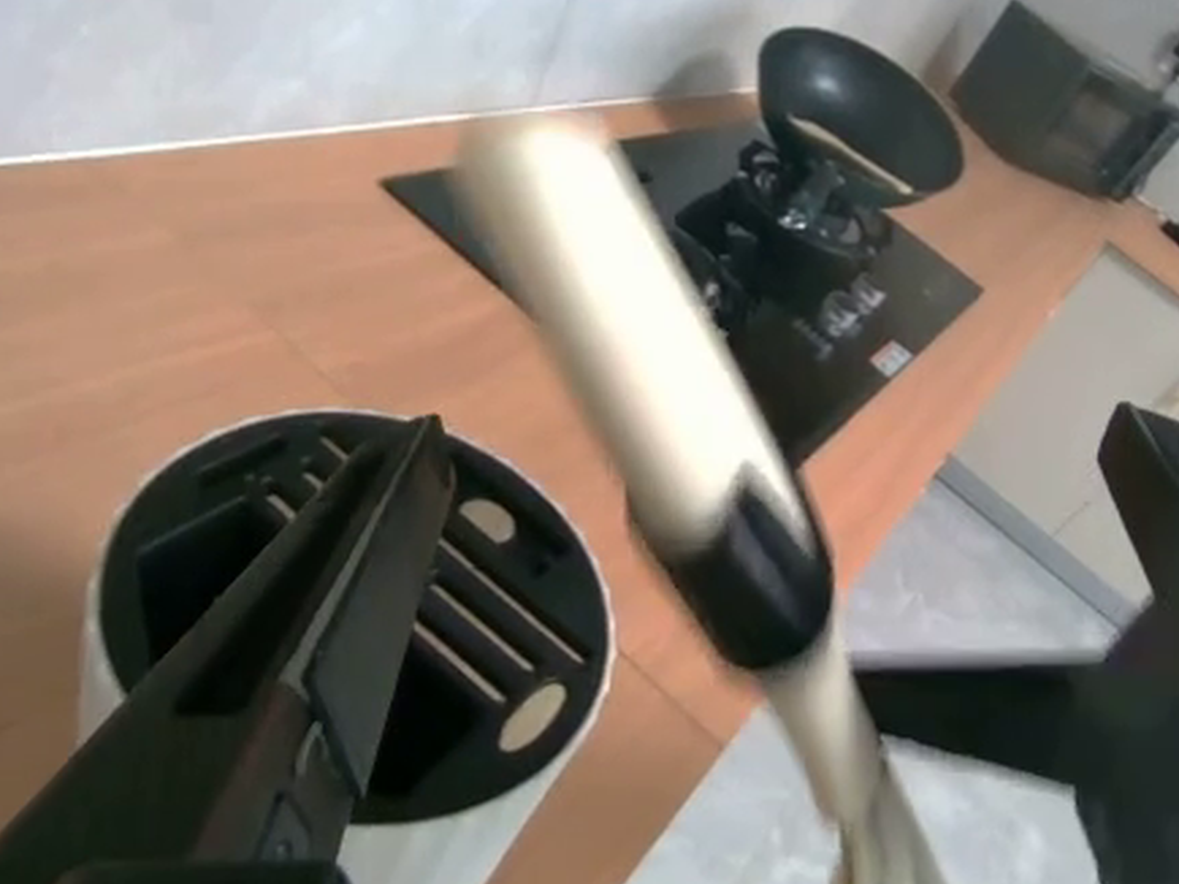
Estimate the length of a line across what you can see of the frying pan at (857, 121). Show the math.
True span ≈ 27.3 cm
Edge pixels: (759, 53), (948, 186)
Apparent span = √((948 - 759)² + (186 - 53)²) = 231 px
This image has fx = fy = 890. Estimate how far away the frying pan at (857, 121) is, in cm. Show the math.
Distance from the camera = focal length · true span / apparent span = 890 · 27.3 / 231 = 105.2 cm
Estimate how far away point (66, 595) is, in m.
0.408
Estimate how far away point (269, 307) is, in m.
0.609
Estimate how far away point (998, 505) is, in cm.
207.0
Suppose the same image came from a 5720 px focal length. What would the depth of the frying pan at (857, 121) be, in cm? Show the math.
Distance from the camera = focal length · true span / apparent span = 5720 · 27.3 / 231 = 676.0 cm
